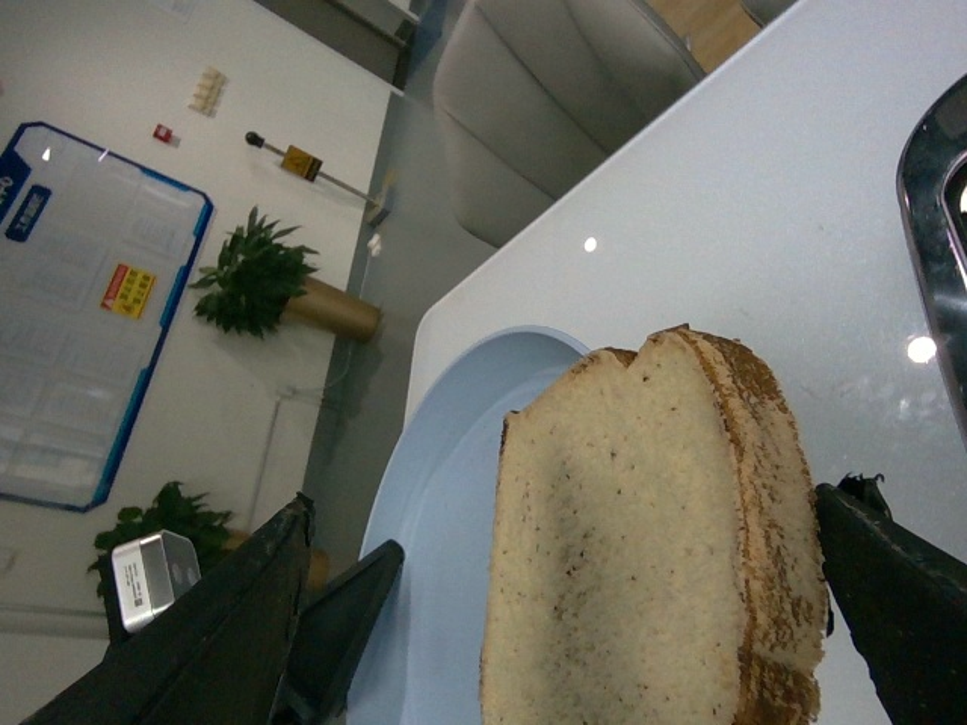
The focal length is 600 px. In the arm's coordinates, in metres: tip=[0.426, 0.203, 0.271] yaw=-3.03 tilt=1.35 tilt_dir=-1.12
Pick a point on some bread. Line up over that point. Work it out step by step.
Bread: at (648, 544)
Going straight down, the gripper lands at: (643, 539)
Error right in the picture ~ 0.001 m
Error up in the picture ~ -0.001 m
Picture right, in the arm's axes = (cos(yaw), sin(yaw)) = (cos(-3.03), sin(-3.03)) = (-0.994, -0.111)
Picture up, in the arm's axes = (-sin(yaw), cos(yaw)) = (0.111, -0.994)
Move = error right * picture right + error up * picture up = 0.001 * (-0.994, -0.111) + (-0.001) * (0.111, -0.994) = (-0.001, 0.001) m
Goal = tip + move = (0.426, 0.203) + (-0.001, 0.001) = (0.425, 0.204) m
Length of the move = sqrt((-0.001)**2 + 0.001**2) = 0.001 m
Lined up already (within 0.02 m)? 0.001 < 0.02, so yes
